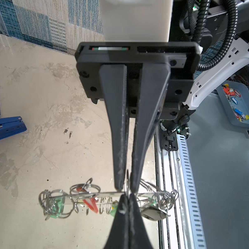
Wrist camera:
which one is more distant point <97, 20> or point <119, 89>
Tell me briefly.
Point <97, 20> is further away.
Is the distance from the camera to point <62, 43> smaller than the distance from the camera to point <195, 206>? Answer yes or no.
no
Give me the direct distance from point <97, 20> to point <119, 89>. Report lengths in centimeters. Tell me briefly.
Straight line: 61.5 cm.
